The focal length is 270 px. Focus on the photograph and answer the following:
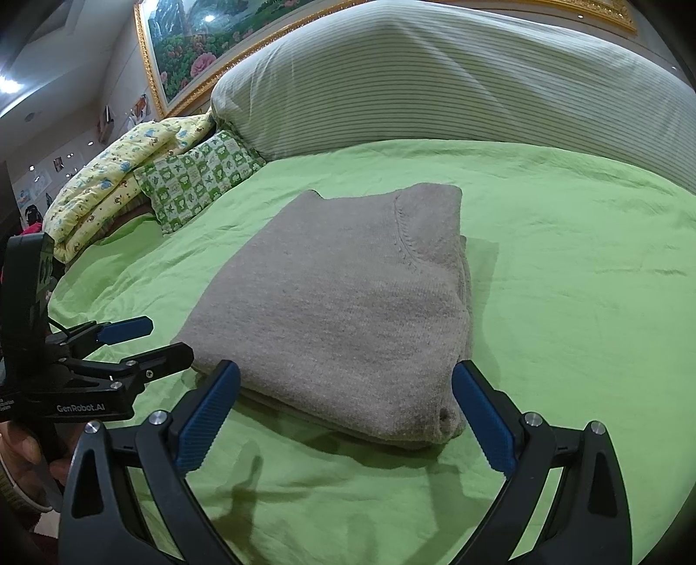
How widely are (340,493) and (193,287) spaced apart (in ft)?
1.029

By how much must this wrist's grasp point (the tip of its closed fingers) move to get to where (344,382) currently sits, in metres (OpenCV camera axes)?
(-0.003, 0.012, 0.007)

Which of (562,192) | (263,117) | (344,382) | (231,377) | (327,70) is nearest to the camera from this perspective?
(231,377)

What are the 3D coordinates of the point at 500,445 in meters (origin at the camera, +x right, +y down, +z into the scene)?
(0.049, 0.050, 0.067)

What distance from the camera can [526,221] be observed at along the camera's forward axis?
0.835ft

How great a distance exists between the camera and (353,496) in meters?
0.116

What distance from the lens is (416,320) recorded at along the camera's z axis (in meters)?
0.159

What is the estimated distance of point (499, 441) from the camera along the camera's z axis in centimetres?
6.8

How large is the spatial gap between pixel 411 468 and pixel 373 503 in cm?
2.9

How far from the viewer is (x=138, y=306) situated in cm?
32.4

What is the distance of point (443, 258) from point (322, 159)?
17.12 inches

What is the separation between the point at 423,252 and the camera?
0.199 m

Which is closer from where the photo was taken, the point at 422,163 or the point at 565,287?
the point at 565,287

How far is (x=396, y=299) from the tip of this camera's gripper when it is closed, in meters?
0.059

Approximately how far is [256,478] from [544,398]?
0.611 feet

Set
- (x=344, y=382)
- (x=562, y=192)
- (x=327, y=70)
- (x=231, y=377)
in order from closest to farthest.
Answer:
(x=231, y=377)
(x=344, y=382)
(x=562, y=192)
(x=327, y=70)

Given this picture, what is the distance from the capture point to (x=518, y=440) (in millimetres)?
62

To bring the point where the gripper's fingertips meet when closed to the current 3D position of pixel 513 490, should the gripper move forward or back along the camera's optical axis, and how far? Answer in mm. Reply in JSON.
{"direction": "back", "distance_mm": 86}

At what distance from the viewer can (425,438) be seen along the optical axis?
0.114m

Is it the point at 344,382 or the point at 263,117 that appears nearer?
the point at 344,382

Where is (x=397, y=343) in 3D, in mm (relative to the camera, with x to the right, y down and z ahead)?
(28, 31, 150)

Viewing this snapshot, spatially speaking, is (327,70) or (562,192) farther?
(327,70)

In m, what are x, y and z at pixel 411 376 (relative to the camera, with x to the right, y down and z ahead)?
(0.033, 0.045, 0.134)

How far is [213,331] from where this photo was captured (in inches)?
6.76

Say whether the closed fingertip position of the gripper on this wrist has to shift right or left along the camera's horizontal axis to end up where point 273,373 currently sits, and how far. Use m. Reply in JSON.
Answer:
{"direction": "left", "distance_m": 0.043}

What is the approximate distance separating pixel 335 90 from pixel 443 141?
9.38 inches

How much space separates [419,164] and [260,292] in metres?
0.366
